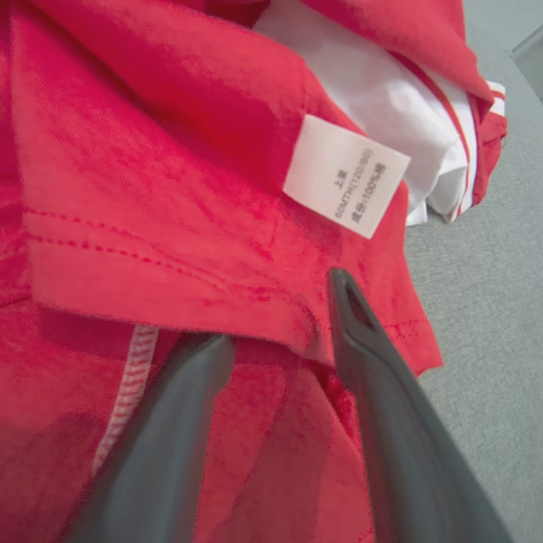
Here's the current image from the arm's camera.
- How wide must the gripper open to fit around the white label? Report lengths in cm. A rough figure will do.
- The true width of the white label is 3 cm.
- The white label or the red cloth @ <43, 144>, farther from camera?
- Between the white label and the red cloth @ <43, 144>, the one lying at greater depth is the white label.
